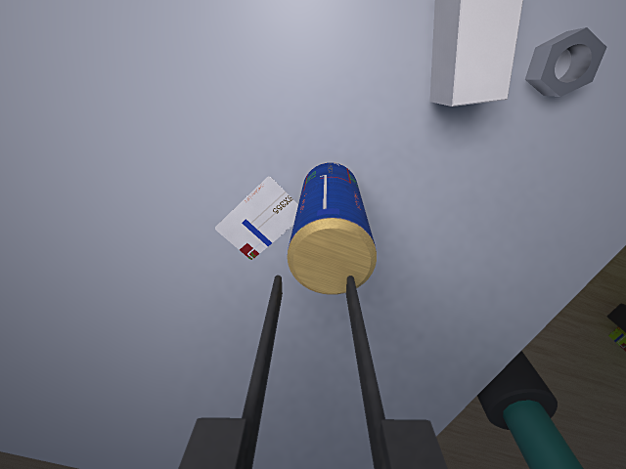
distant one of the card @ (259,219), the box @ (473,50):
card
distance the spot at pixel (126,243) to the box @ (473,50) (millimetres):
364
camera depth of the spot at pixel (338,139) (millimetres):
271
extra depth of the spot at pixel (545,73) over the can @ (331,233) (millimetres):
58
